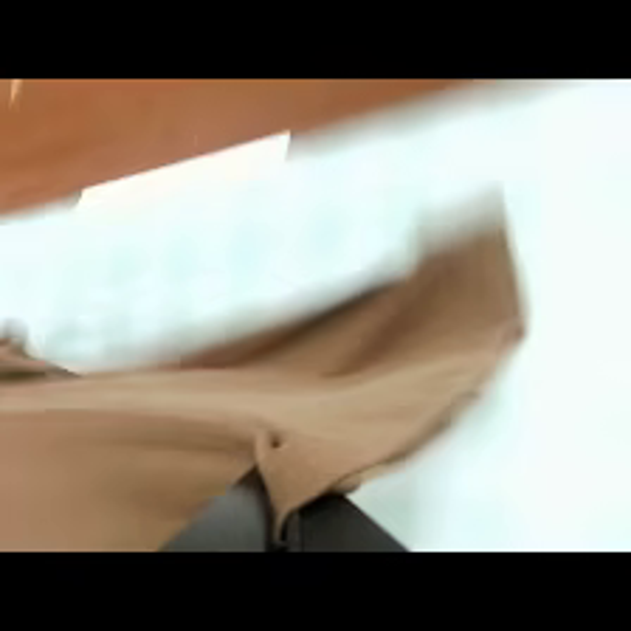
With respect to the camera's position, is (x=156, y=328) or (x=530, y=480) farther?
(x=156, y=328)

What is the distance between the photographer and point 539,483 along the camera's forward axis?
0.462 m

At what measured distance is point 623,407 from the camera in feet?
1.447

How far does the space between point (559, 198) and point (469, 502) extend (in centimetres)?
23.4

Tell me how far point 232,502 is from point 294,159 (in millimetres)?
498

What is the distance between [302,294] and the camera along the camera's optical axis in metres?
0.571

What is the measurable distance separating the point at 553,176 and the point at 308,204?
0.206 metres

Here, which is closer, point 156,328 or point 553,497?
point 553,497

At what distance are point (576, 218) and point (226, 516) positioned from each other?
413 millimetres

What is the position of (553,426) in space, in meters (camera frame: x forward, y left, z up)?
(0.461, -0.199, -0.054)

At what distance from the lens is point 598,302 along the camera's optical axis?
17.87 inches

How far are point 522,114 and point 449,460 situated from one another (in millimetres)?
279

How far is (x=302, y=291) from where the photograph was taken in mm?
572

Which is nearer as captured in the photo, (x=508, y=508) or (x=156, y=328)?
(x=508, y=508)

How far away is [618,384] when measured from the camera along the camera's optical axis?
17.46 inches

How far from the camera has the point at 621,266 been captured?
448mm

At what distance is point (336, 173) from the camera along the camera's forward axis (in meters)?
0.579

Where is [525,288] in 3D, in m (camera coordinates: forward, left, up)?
(0.482, -0.188, 0.046)

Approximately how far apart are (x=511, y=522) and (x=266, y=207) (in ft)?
1.133

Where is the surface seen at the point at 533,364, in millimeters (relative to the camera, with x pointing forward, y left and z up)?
(473, -190, -10)

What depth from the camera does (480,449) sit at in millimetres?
484
